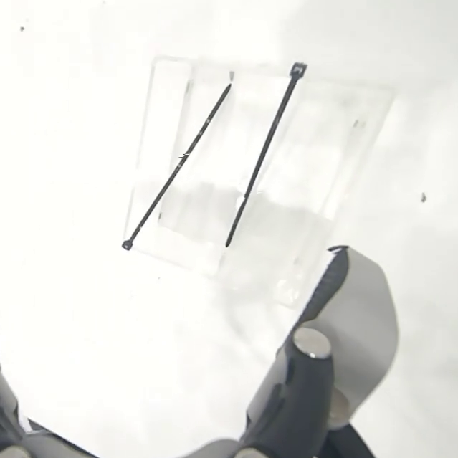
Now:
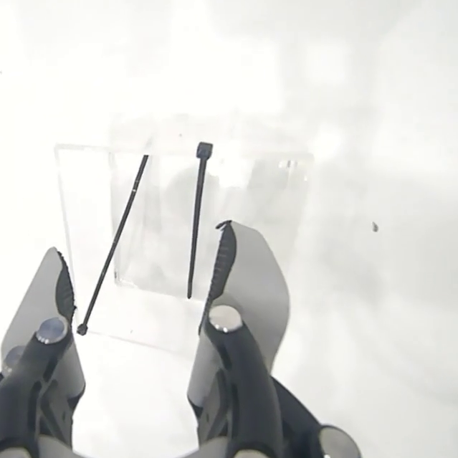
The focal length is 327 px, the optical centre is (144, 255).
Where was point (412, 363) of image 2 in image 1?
[430, 342]
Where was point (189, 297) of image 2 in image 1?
[228, 243]
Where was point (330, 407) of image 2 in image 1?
hidden
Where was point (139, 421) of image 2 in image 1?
[142, 374]
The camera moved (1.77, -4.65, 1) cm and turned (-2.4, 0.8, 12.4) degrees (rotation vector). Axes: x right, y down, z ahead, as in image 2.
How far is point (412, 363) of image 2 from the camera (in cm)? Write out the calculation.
Match in image 1: (430, 342)
Lens distortion: small
Corrected for the turn = (430, 342) rotated by (2.4, -0.8, -12.4) degrees = (431, 265)
Shift in y = 265 − 363 = -98 px
Pixels from centre = 265 − 255 = 10 px
Depth = (focal length × move down − pixels from centre × move ahead) ÷ shift = (327 × (-4.65) − 10 × 1) ÷ (-98) = (-1520.55 − 10) ÷ (-98) = -1530.55 ÷ (-98) = 15.6 cm
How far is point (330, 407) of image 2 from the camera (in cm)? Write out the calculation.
Match in image 1: hidden, so can't triangulate
Depth ≈ 18.5 cm
